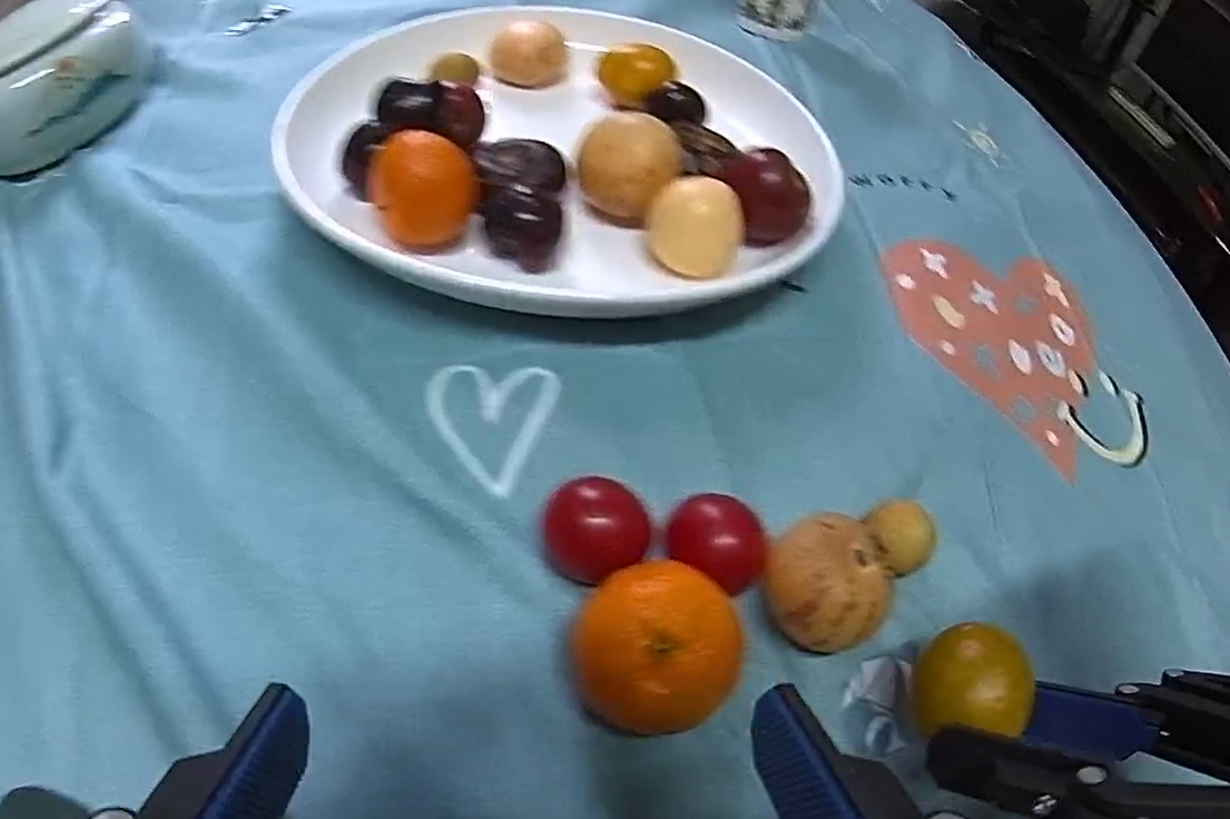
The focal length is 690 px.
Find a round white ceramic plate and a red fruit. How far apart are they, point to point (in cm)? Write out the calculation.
Round white ceramic plate: at (604, 272), depth ≈ 25.3 cm
Red fruit: at (716, 532), depth ≈ 18.9 cm
Gap in the image plane ≈ 10.1 cm
Depth gap = 25.3 - 18.9 = 6.4 cm
Total distance = √(gap in the image plane² + depth gap²) = √(10.1² + 6.4²) = 12.0 cm
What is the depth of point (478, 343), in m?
0.24
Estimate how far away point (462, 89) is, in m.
0.26
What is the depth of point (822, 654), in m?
0.20
